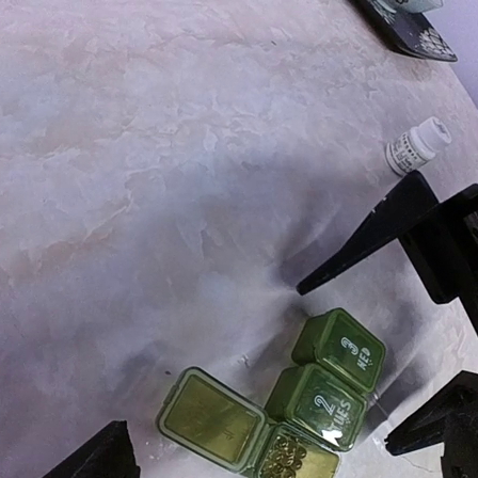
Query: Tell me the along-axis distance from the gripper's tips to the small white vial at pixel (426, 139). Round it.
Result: Projected onto the approach axis, the distance from the fingertips to the small white vial at pixel (426, 139) comes to 21 cm.
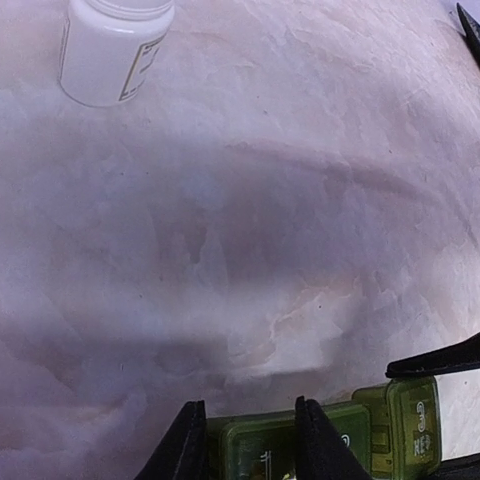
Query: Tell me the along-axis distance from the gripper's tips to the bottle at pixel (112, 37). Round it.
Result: Projected onto the approach axis, the distance from the fingertips to the bottle at pixel (112, 37) comes to 4 cm.
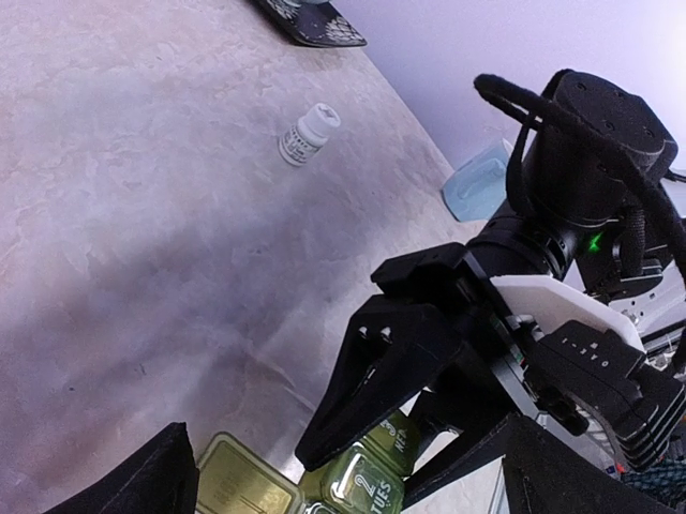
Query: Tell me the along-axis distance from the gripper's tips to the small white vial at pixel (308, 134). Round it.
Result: Projected onto the approach axis, the distance from the fingertips to the small white vial at pixel (308, 134) comes to 23 cm.
